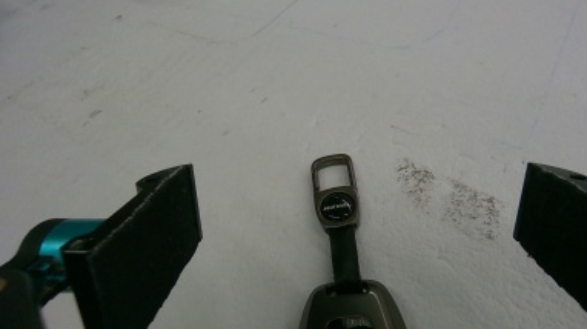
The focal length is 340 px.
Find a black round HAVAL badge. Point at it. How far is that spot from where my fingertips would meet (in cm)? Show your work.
Where the fingertips would meet: at (347, 182), depth: about 11.2 cm
Black round HAVAL badge: at (338, 205), depth: about 15.2 cm
Ahead = object depth - fingertip depth = 15.2 - 11.2 = 4.0 cm
Right of the fingertips: about -0.1 cm
Down from the fingertips: about 1.3 cm
Total distance = sqrt(ahead^2 + right^2 + down^2) = sqrt(4.0^2 + (-0.1)^2 + 1.3^2) = 4.2 cm
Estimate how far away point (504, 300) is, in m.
0.125
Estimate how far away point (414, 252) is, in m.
0.142
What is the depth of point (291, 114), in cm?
20.2
